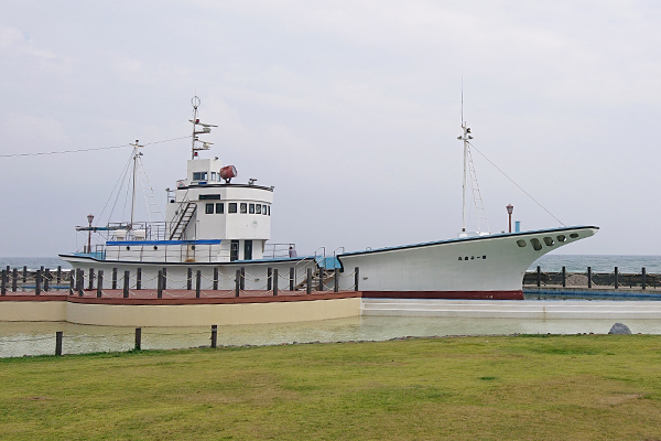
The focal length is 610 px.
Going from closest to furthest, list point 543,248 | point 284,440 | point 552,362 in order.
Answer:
point 284,440, point 552,362, point 543,248

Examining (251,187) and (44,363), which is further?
(251,187)

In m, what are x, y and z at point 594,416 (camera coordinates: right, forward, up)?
(3.02, 7.01, -2.24)

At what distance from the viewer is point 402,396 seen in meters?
8.16

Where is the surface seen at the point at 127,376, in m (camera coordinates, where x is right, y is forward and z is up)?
(-3.46, 10.43, -2.65)

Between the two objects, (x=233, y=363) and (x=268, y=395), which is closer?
(x=268, y=395)

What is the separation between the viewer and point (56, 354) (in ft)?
45.3

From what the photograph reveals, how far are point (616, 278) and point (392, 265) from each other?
1723 cm

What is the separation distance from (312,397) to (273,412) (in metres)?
0.87

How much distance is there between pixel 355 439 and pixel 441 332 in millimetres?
13995

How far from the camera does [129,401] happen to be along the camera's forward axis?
8.41 meters

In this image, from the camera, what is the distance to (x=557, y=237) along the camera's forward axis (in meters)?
24.5

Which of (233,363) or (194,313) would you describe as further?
(194,313)

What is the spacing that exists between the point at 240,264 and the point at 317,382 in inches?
695

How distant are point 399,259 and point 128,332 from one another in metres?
11.2

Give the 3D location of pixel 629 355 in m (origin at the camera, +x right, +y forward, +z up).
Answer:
(5.47, 11.22, -2.47)

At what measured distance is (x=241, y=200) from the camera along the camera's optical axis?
2792 cm

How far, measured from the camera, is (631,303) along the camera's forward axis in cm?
2283

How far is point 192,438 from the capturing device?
6.57 meters

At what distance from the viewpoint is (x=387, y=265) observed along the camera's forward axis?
26.1 m

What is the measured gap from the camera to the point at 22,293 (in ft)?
84.3

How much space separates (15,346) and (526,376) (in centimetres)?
1506

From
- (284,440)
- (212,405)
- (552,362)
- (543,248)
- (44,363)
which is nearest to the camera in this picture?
(284,440)
